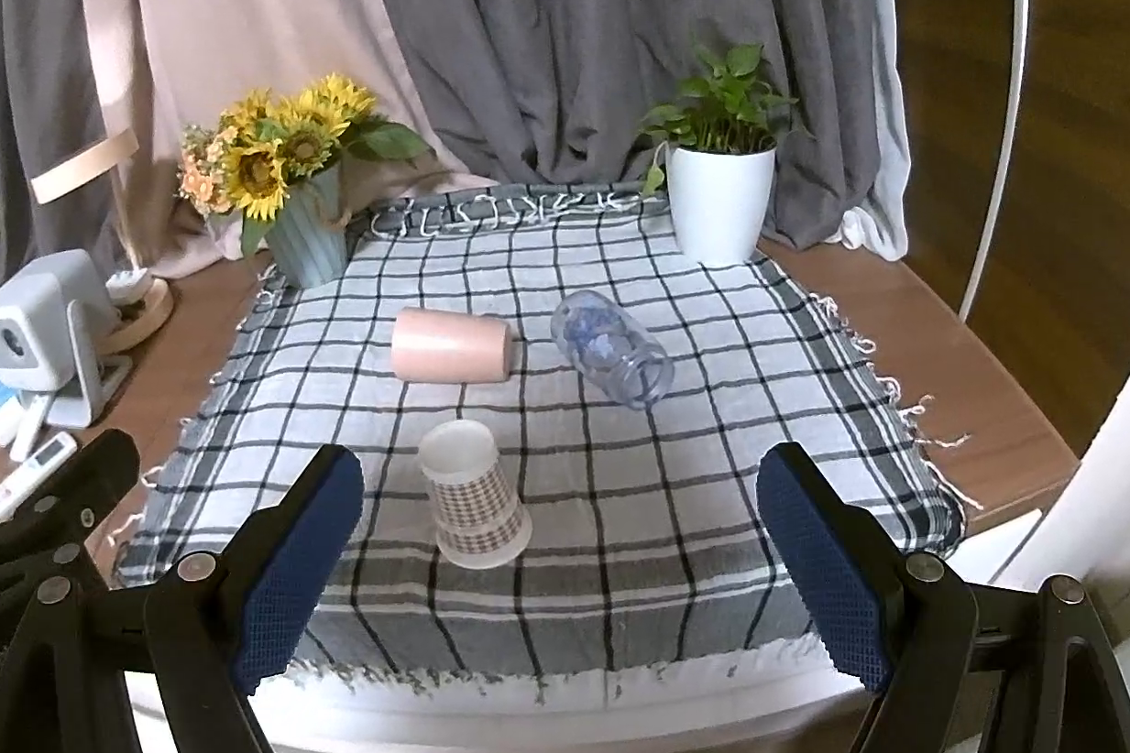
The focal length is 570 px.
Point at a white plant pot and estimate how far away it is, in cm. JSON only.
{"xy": [716, 194], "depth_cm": 64.4}
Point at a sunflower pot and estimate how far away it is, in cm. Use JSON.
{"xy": [309, 244], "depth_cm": 70.1}
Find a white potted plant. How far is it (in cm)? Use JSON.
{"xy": [721, 128], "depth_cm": 64.4}
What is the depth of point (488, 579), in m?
0.360
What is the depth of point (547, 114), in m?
0.776
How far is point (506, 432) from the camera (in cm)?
48.7
